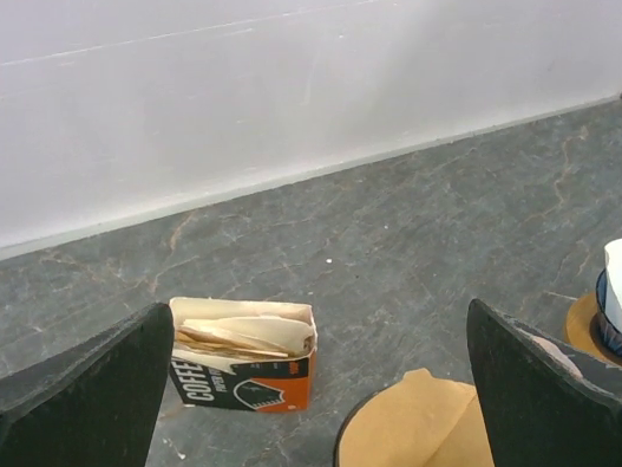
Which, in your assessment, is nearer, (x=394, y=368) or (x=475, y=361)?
(x=475, y=361)

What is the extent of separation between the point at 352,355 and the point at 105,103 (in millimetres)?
404

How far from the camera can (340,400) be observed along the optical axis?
21.47 inches

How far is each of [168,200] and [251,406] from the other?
12.93 inches

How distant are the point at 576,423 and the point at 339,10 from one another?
2.011 feet

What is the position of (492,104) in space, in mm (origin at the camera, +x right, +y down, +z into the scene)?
(296, -209, 828)

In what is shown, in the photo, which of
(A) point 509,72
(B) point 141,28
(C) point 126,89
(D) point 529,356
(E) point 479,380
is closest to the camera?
(D) point 529,356

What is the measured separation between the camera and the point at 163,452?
510mm

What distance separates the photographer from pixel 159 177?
0.70 meters

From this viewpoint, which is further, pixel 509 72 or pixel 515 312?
pixel 509 72

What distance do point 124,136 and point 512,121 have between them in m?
0.61

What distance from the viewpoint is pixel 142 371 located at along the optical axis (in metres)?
0.12

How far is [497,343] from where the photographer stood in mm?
121

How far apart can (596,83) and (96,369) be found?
3.261 feet

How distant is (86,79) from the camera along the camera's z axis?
1.870 feet

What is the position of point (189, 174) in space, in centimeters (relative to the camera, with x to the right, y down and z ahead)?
(-16.7, -8.1, 71.2)

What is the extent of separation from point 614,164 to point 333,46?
1.588ft

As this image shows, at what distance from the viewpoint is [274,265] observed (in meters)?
0.66

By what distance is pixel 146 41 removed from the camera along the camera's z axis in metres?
0.56

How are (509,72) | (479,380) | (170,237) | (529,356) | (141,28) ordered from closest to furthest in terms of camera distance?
(529,356), (479,380), (141,28), (170,237), (509,72)

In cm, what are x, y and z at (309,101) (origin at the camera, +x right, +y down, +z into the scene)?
(-0.1, -17.8, 69.7)

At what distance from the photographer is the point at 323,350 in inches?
22.93
